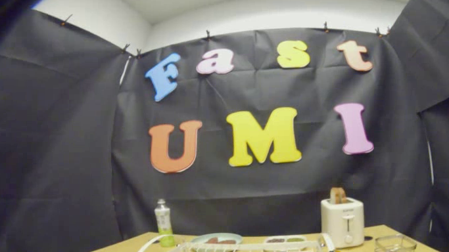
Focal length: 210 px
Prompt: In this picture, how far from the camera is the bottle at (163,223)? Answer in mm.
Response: Somewhere near 718 mm.

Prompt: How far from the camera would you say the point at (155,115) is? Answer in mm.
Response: The depth is 1243 mm.

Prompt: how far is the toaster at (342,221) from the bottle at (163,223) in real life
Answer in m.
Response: About 0.651 m apart.

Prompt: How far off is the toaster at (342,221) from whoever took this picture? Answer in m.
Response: Depth: 0.503 m.

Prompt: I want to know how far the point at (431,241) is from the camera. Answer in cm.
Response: 50.9 cm from the camera.

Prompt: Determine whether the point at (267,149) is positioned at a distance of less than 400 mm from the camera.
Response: No

